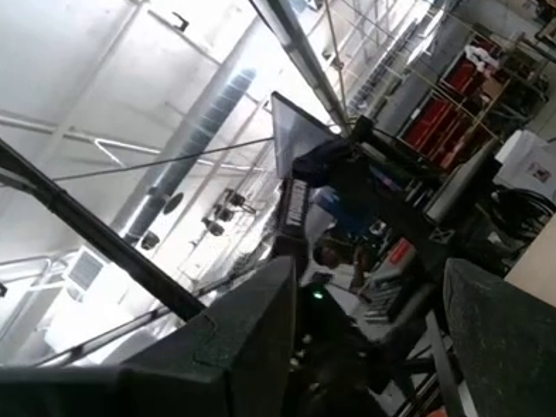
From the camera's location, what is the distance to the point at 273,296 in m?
0.083

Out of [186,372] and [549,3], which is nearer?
[186,372]

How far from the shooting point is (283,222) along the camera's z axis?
67.2cm

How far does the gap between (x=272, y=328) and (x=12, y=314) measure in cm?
463.0

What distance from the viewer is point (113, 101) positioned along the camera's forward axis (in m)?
3.514

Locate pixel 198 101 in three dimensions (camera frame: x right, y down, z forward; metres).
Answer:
(-0.684, -0.948, 4.101)

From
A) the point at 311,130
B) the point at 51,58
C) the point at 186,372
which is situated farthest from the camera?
the point at 51,58

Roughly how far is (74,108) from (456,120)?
370.8 centimetres

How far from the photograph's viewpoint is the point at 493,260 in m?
0.757

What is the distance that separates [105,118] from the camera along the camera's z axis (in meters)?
3.561

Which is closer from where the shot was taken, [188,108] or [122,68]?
[122,68]

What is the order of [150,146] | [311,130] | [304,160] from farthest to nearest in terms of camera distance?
[150,146] → [311,130] → [304,160]

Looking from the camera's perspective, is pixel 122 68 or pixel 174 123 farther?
pixel 174 123

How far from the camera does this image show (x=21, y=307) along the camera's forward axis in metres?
4.076

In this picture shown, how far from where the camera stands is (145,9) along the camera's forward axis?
10.464ft

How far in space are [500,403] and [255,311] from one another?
45mm

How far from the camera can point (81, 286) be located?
413.3 cm

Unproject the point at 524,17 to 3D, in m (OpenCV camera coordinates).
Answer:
(2.626, -2.044, 4.553)

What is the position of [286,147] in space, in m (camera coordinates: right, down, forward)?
(0.033, -0.209, 1.571)

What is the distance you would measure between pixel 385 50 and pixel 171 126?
2.386 m

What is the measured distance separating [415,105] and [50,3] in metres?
3.525

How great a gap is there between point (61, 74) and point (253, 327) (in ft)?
11.082

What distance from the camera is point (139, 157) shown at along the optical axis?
4.144 m
